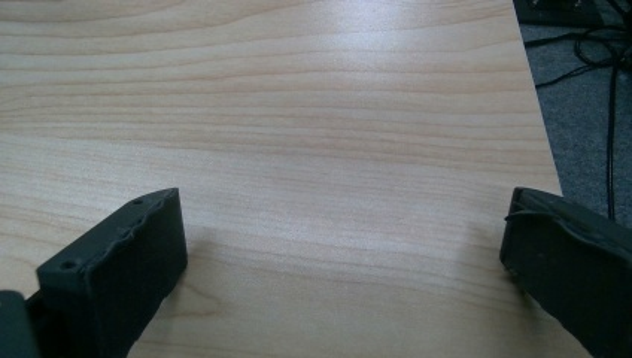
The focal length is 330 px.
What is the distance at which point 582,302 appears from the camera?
6.3 cm

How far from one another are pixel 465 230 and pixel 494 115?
1.95 inches

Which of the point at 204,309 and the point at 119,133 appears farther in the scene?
the point at 119,133

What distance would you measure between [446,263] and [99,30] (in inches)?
6.70

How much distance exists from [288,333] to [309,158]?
0.056 meters

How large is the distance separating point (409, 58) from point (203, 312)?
12.1cm

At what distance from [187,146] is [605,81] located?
1429mm

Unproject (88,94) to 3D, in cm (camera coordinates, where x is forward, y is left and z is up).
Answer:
(12.7, 8.9, 3.3)

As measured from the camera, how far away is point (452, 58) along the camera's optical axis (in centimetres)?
13.6

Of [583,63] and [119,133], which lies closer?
[119,133]

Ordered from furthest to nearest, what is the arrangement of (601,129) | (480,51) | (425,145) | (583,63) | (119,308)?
(583,63) > (601,129) > (480,51) > (425,145) > (119,308)

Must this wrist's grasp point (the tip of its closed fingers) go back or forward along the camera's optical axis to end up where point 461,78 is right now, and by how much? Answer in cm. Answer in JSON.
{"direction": "forward", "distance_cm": 1.8}

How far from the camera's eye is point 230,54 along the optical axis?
0.448 feet

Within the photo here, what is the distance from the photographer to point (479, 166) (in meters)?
0.112

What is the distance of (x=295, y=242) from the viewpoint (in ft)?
0.329

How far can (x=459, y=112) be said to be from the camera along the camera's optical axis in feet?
0.404

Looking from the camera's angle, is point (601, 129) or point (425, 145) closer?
point (425, 145)

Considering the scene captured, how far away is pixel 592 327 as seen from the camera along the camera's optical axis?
0.201ft

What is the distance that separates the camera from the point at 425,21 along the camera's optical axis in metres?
0.146

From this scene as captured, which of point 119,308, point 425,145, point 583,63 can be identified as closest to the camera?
point 119,308

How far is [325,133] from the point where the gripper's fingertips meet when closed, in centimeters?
2.4

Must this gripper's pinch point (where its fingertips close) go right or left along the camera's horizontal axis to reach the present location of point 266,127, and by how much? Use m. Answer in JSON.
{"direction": "left", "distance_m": 0.027}

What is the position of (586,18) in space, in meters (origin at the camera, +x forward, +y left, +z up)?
(1.202, -1.011, 0.597)

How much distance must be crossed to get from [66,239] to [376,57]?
0.427ft

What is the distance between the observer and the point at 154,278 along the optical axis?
71 millimetres

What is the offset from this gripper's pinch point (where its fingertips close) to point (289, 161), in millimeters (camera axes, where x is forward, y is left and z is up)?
(1, 18, 12)

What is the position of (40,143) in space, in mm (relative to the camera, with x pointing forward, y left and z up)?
(116, 99, 13)
